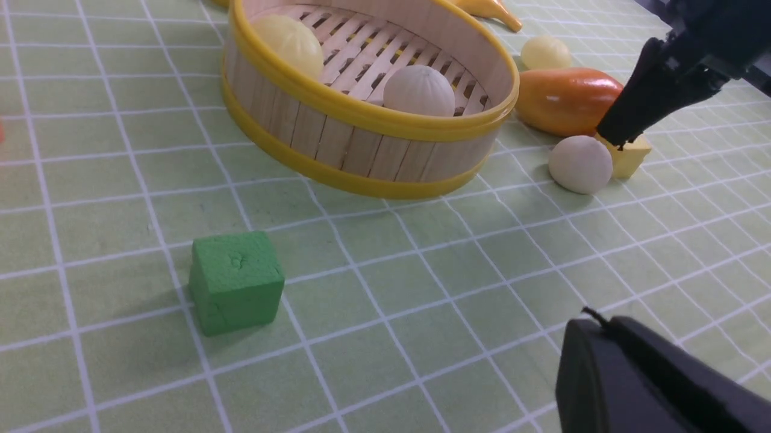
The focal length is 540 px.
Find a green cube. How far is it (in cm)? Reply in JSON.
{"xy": [236, 282], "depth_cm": 24.7}
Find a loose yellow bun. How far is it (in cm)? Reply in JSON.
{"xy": [546, 52], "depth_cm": 57.9}
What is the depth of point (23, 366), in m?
0.225
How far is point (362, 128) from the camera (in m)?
0.333
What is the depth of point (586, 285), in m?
0.373
